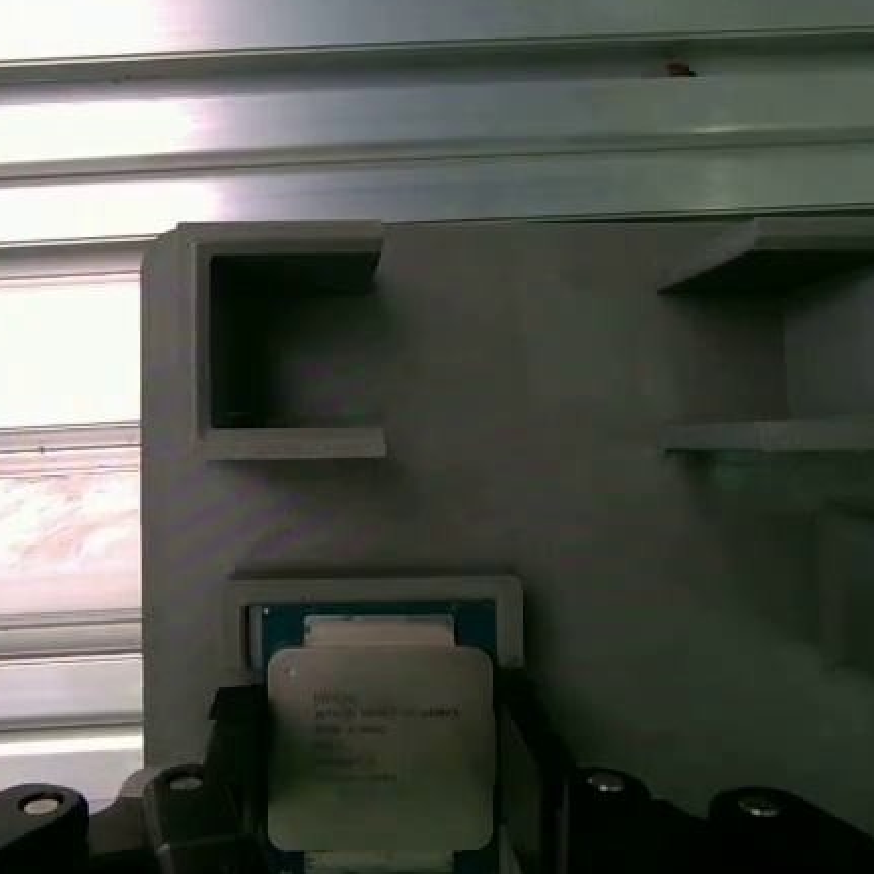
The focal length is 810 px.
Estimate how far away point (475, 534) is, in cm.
16.7
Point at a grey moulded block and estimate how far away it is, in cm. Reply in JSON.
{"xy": [848, 303], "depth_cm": 14.7}
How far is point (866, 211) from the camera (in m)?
0.178
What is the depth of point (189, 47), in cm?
17.5
